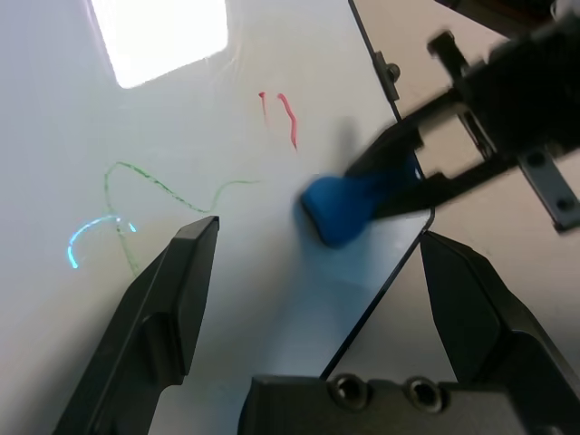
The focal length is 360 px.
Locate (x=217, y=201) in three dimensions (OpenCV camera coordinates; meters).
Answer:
(-0.035, -0.009, 0.174)

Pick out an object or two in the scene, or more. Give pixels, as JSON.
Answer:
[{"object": "glossy white rectangular whiteboard", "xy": [245, 245]}]

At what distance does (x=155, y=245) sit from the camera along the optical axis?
0.487 ft

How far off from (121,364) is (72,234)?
86mm

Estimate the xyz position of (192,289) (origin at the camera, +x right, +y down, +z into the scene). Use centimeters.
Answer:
(-2.5, 1.8, 9.3)

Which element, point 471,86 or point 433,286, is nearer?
point 433,286

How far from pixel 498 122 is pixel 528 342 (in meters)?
0.11

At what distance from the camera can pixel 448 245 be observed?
4.18 inches

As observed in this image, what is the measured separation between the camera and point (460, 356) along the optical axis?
95 millimetres

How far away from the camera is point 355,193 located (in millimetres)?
209

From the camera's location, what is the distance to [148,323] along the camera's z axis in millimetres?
76

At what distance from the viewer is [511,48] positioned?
0.15m

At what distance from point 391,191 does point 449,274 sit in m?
0.11

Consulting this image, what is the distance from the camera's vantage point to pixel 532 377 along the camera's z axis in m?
0.07

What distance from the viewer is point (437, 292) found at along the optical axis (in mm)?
111

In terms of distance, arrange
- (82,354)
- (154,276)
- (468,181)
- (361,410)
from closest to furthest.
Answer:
(361,410)
(154,276)
(82,354)
(468,181)

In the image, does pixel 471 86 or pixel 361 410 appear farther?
pixel 471 86

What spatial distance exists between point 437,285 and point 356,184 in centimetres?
10.9
